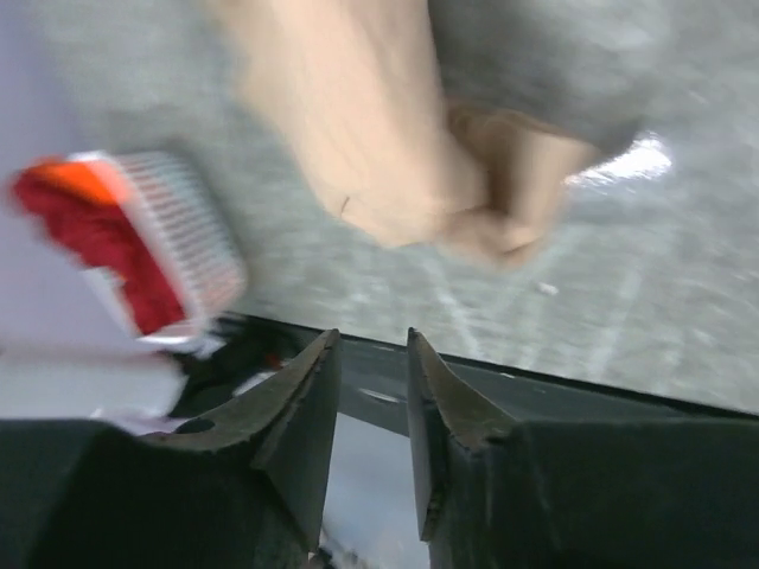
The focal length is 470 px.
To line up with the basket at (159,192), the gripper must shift left.
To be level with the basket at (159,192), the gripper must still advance 301 mm.
